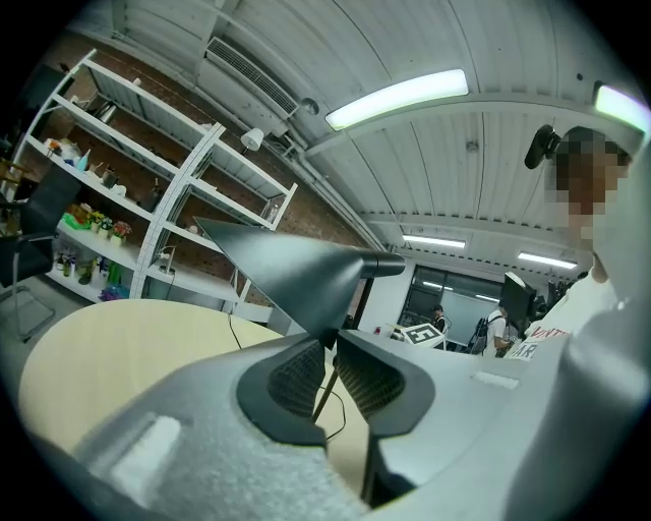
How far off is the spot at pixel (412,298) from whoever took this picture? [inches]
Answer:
162.9 inches or so.
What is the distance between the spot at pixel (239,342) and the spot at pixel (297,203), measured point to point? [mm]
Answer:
Roughly 2297 millimetres in a straight line.
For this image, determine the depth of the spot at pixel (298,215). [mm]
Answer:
2506 millimetres or so.
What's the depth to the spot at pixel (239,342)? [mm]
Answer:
Around 556 millimetres.
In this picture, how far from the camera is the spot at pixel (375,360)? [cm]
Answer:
I'd estimate 6.2 centimetres.
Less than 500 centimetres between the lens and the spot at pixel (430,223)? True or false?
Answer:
true
